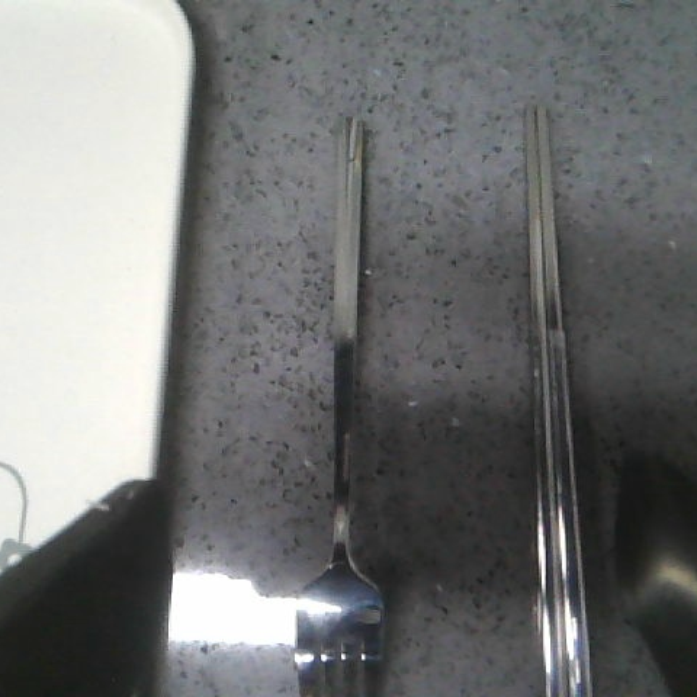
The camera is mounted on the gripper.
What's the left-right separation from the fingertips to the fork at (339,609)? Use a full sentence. The left/right displacement of the fork at (339,609) relative to the tool tip is 1.6cm to the left.
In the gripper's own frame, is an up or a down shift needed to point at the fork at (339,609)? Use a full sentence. For pointing at the fork at (339,609), the required vertical shift in the gripper frame is down.
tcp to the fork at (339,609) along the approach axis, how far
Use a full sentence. For the fingertips to be even with the fork at (339,609), the arm must advance 6.0cm.
